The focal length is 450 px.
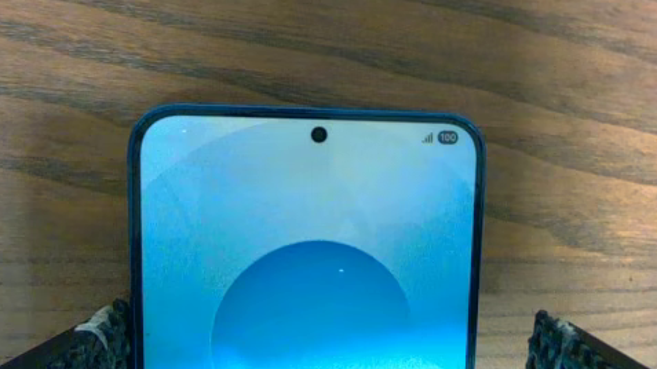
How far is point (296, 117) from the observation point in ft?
0.306

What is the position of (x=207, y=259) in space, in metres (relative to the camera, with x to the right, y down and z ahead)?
(-0.024, 0.015, 0.090)

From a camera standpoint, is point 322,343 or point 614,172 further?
point 614,172

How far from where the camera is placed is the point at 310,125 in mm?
92

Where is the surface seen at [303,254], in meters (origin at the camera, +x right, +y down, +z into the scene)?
(-0.005, 0.014, 0.093)

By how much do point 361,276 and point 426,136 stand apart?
0.108 ft

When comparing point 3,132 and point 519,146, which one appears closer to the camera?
point 3,132

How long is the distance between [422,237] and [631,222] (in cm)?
6.7

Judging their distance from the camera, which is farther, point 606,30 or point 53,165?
point 606,30

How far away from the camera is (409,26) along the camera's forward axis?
0.104 m

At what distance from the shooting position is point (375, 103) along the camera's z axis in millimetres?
104

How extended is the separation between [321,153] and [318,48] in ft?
0.084

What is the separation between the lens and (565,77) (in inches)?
4.43

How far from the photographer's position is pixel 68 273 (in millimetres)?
95

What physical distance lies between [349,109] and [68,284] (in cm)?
7.2

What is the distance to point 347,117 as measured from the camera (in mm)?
95

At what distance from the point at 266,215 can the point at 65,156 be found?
4.4 centimetres

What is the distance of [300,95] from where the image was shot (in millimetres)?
101

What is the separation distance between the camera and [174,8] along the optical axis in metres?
0.094

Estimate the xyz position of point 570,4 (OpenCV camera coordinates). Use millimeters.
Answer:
(61, -45, 111)

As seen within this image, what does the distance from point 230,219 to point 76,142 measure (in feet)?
0.119
